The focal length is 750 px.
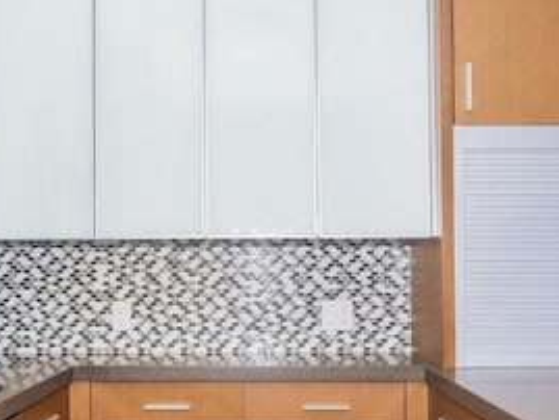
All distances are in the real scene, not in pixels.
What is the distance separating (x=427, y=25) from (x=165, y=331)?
1.43 m

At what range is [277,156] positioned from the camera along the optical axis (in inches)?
101

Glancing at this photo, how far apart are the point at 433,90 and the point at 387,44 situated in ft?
0.72

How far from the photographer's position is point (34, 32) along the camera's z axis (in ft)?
8.44

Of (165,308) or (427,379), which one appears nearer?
(427,379)

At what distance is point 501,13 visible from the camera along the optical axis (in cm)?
246

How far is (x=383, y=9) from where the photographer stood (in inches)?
102

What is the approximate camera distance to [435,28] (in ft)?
8.28

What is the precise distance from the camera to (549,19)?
246 centimetres

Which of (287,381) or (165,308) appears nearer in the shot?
(287,381)

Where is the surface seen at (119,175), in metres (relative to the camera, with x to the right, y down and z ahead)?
(-0.55, -0.12, 2.55)

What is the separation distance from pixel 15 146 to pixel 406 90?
1340 millimetres

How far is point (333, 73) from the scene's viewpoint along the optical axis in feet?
8.44

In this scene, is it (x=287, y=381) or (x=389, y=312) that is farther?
(x=389, y=312)

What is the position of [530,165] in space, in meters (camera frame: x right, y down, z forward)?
(0.79, -0.14, 2.44)

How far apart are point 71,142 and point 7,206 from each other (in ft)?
1.02

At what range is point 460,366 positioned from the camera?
239 cm

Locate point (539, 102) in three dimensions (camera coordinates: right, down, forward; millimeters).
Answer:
(818, -336, 2445)

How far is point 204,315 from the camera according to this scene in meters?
2.82

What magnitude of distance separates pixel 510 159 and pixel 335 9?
76 cm

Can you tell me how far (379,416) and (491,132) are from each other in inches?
38.2
